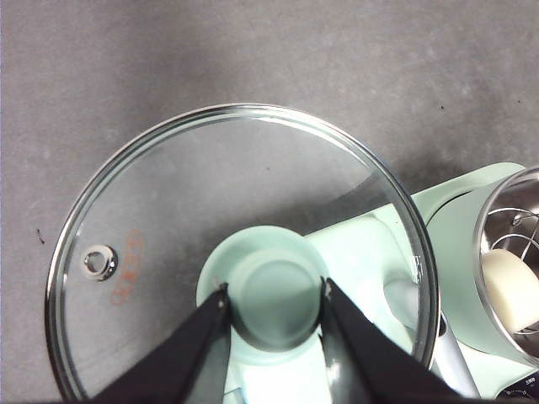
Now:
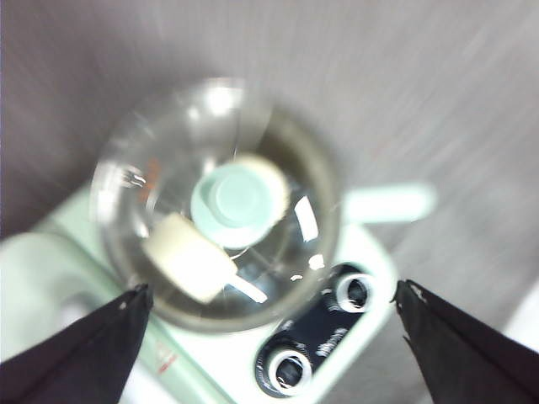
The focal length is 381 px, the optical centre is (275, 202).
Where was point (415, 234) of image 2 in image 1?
out of view
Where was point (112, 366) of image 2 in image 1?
on the gripper
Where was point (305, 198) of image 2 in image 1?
out of view
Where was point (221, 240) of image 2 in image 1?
out of view
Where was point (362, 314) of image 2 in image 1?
out of view
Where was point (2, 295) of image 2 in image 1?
[350, 255]
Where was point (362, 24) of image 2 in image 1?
out of view
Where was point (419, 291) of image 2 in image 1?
on the gripper
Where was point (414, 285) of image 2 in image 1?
on the gripper
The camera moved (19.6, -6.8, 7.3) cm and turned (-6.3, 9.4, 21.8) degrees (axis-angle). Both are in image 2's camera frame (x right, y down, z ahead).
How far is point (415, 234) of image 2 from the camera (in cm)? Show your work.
Same point in image 1: out of view, so can't triangulate
Depth by eye ~ 42.6 cm
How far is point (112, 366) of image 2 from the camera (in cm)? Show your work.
Same point in image 1: it moves with the camera, so can't triangulate
Depth by eye ~ 9.9 cm
